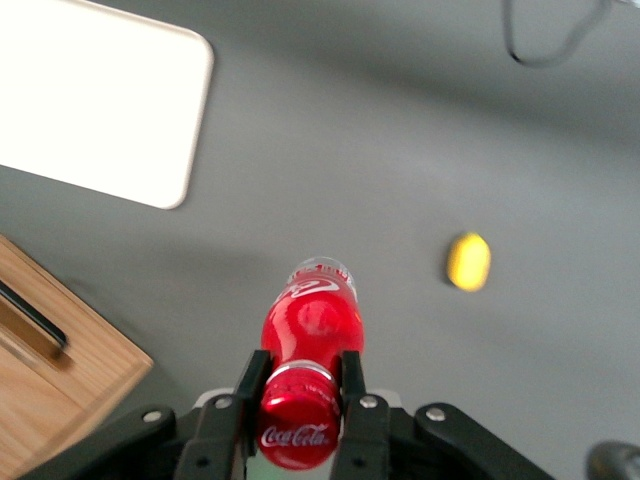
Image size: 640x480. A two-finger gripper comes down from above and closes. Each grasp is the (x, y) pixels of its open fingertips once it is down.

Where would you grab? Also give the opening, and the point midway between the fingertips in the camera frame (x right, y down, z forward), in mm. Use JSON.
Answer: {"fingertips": [[447, 282], [486, 239]], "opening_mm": 90, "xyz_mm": [224, 33, 608]}

